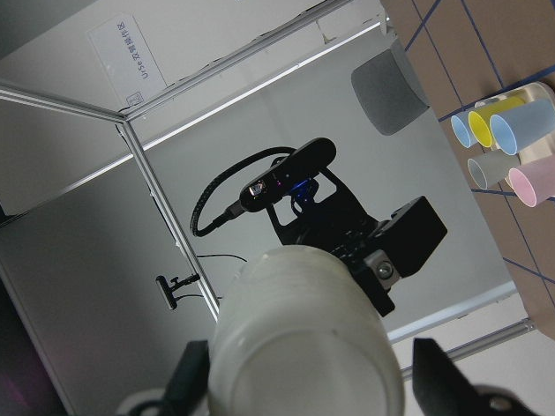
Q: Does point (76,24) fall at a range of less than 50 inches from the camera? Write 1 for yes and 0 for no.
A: 0
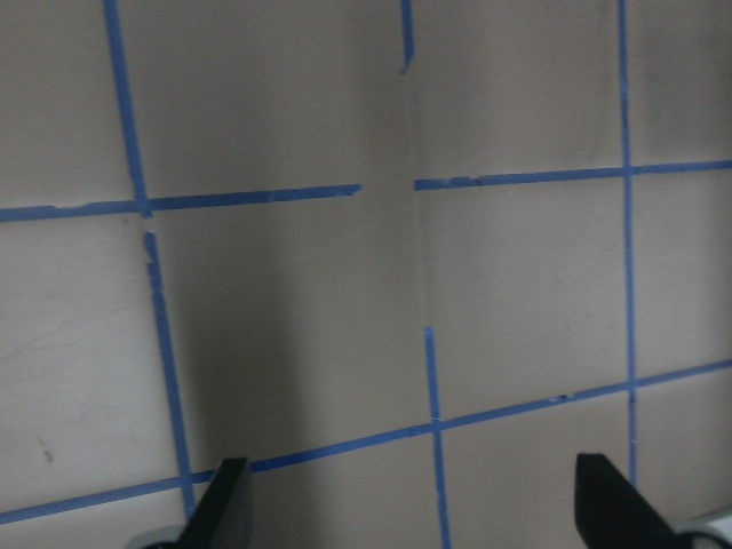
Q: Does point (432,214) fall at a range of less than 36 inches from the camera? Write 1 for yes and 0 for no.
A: 1
